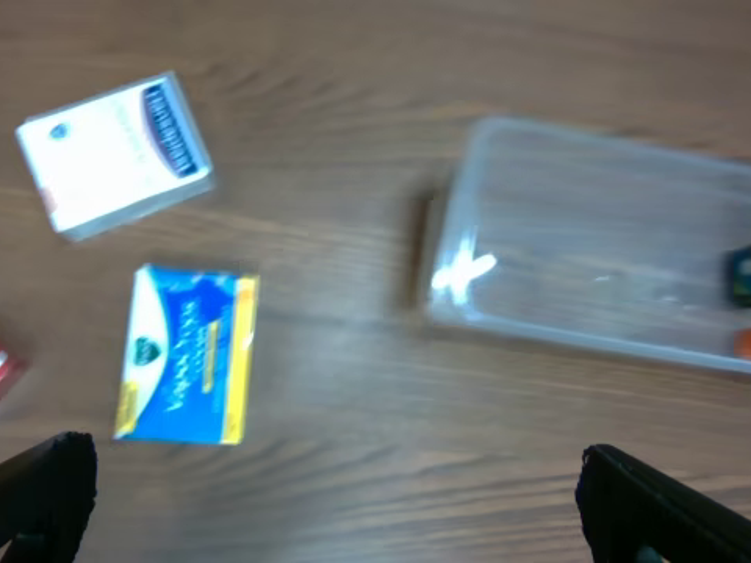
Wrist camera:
Exercise: find the lateral displacement from the fingertips to the container @ (595, 221). Measure in centimeters. Right: 21.7 cm.
For this image, determine the depth of the container @ (595, 221). Measure in centimeters. ~42.2 cm.
